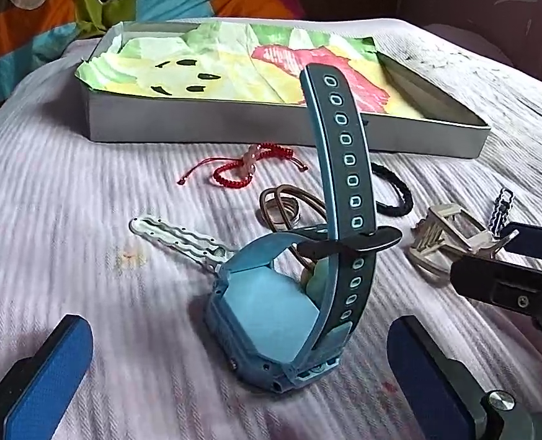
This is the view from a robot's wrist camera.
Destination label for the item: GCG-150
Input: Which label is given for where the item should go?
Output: The item should go to GCG-150.
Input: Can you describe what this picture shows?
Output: A gripper is positioned over a watch lying on a pale striped cloth, with hair clips, bracelets and other small accessories around it and a tray with a colorful inside behind.
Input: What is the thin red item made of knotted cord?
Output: A red string bracelet
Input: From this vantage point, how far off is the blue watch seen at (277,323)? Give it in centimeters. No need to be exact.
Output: 13cm
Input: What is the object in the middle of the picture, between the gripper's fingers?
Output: A blue watch
